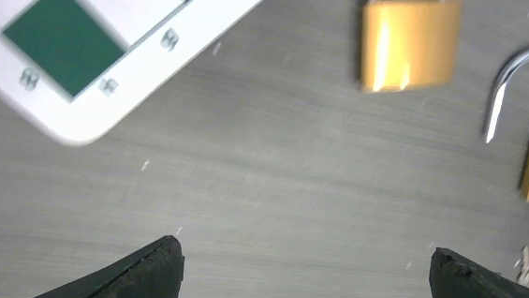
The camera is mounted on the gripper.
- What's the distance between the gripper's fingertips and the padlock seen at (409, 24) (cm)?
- 13.6 cm
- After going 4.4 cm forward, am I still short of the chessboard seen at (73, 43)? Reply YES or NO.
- YES
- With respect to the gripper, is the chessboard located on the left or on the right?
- left
